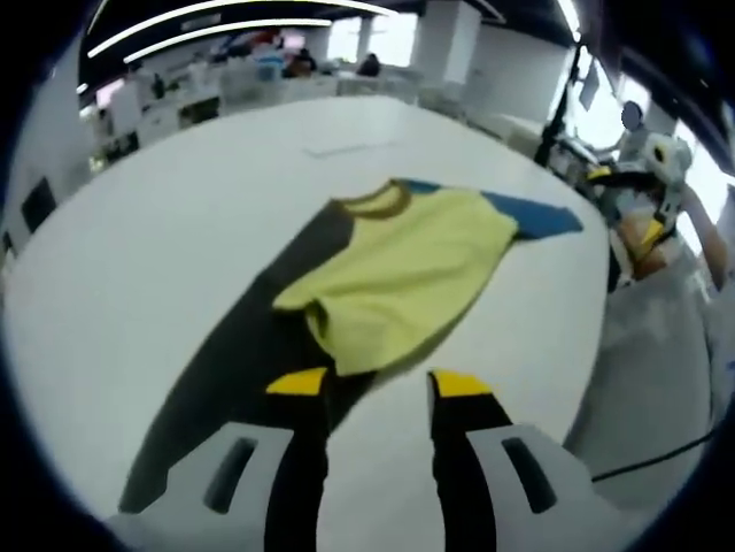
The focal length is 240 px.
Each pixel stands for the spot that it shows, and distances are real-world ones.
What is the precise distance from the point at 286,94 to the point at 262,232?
218.4 cm

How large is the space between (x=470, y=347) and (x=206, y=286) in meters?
0.269

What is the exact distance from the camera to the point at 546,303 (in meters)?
0.258

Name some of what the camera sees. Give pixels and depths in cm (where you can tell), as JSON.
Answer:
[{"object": "dark sleeve", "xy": [247, 346], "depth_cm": 17.6}, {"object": "white table", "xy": [148, 229]}, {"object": "yellow garment", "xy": [402, 273], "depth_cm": 24.5}]

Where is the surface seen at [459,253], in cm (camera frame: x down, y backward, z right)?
(-1.9, -27.8, 9.9)

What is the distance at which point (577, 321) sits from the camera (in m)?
0.243

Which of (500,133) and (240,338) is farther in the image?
(500,133)

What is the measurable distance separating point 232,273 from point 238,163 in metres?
0.287

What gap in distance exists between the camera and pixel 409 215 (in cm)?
32.2

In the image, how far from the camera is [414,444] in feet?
0.480

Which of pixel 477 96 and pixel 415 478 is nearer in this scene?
pixel 415 478

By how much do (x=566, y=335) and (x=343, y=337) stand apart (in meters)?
0.269

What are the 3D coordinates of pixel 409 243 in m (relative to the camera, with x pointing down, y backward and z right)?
(-0.031, -0.283, 0.039)

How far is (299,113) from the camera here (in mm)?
661

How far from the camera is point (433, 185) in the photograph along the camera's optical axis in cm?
39.4

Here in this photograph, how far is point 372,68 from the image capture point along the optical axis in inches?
87.10

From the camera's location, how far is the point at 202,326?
0.180 m

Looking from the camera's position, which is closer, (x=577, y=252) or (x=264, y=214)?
(x=264, y=214)
